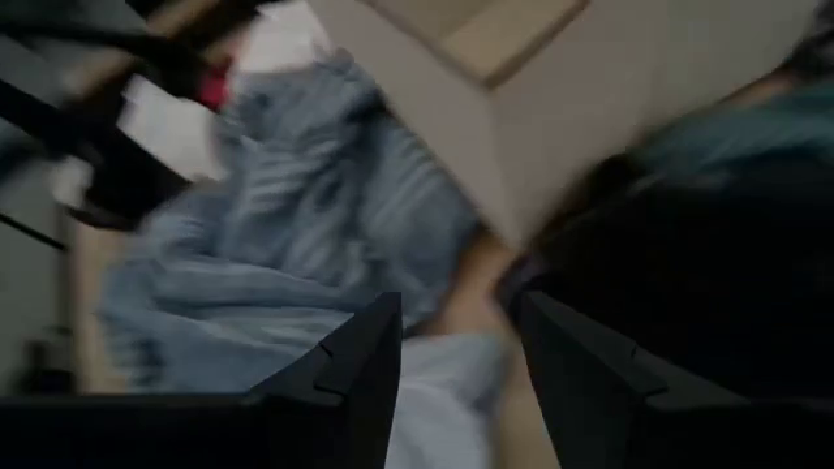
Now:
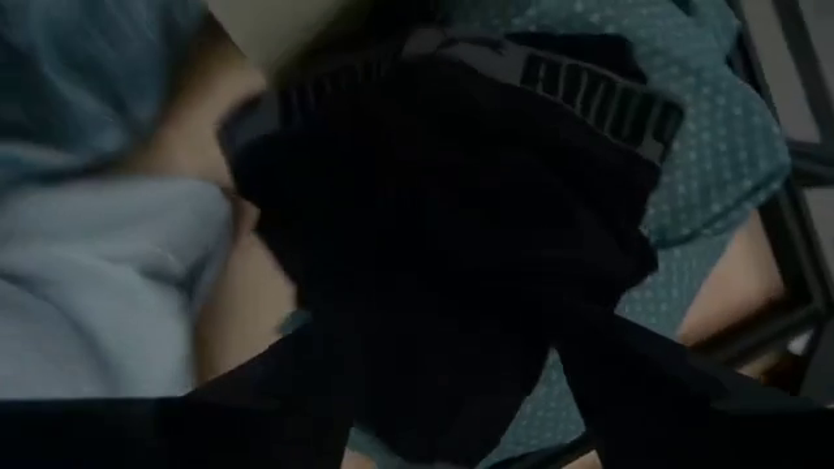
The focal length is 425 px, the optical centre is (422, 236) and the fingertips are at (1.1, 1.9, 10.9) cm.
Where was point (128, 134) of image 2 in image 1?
[434, 301]
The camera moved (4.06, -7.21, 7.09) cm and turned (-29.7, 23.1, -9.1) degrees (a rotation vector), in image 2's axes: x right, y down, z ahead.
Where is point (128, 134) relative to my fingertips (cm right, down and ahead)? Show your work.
In image 1: (434, 301)
Lens distortion: small
Without the rotation = (434, 301) rotated by (29.7, -23.1, 9.1) degrees = (254, 52)
Disparity in x = 254 - 128 = 126 px
Pixels from centre = 254 - 422 = -168 px
Depth = (focal length * move right - pixels from centre * move ahead) / disparity = (425 * 4.06 - (-168) * 7.09) / 126 = (1725.5 - (-1191.12)) / 126 = 2916.62 / 126 = 23.1 cm
Right of the camera ≈ -16.2 cm
Down from the camera ≈ -5.6 cm
From the fingertips = (right, down, depth) - fingertips = (-16.2, -5.6, 23.1) - (1.1, 1.9, 10.9) = (-17.3, -7.5, 12.2) cm
Between the fingers? no
